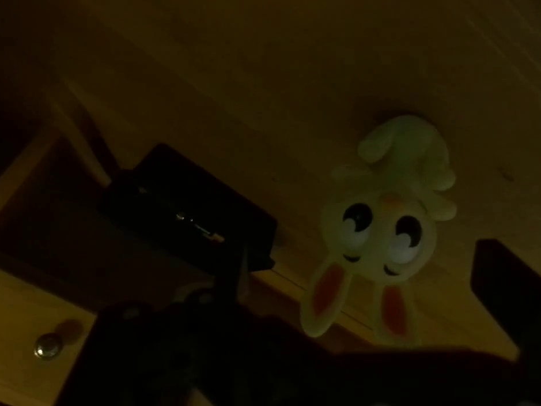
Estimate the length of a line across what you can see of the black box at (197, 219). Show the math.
Real size ≈ 17.1 cm
Edges: (123, 172), (273, 267)
Size in the image = √((273 − 123)² + (267 − 172)²) = 178 px
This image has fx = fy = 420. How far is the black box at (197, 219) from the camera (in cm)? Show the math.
Distance = focal length × real size ÷ size in the image = 420 × 17.1 ÷ 178 = 40.3 cm
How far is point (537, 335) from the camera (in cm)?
9.2
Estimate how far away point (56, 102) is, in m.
0.383
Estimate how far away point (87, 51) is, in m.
0.320
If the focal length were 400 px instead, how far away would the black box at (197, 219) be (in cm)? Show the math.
Distance = focal length × real size ÷ size in the image = 400 × 17.1 ÷ 178 = 38.4 cm
